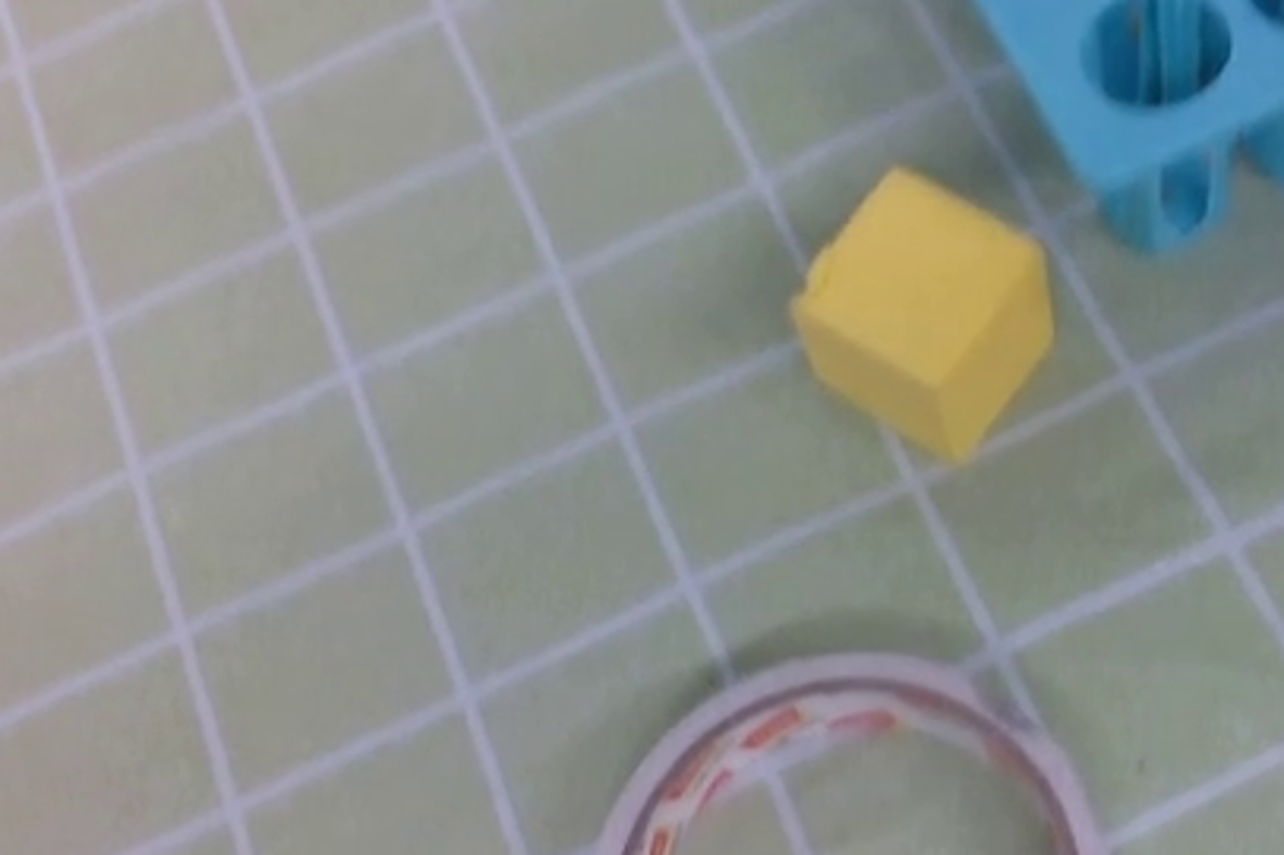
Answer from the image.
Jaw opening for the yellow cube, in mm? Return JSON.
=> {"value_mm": 47}
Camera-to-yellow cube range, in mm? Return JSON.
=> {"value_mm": 357}
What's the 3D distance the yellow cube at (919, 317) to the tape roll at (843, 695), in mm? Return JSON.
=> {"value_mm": 72}
